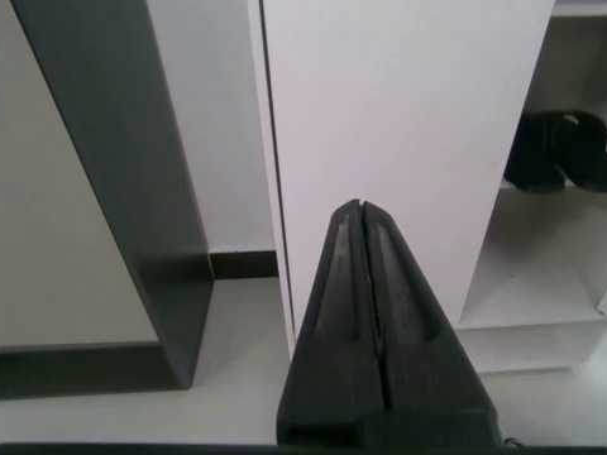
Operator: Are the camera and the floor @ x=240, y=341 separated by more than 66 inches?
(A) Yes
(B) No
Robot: B
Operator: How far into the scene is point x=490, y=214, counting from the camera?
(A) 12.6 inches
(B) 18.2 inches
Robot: B
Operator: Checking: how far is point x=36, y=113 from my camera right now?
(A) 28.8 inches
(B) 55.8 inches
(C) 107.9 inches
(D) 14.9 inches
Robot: D
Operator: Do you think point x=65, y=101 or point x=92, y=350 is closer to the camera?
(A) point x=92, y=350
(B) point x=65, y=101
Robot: B
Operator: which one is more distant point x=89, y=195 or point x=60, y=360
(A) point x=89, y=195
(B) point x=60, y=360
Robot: B
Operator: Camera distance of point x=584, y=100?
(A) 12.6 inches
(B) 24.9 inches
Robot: B
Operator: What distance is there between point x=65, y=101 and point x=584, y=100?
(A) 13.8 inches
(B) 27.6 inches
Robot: B
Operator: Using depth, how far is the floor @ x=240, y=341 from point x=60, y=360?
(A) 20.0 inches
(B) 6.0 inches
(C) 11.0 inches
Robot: C
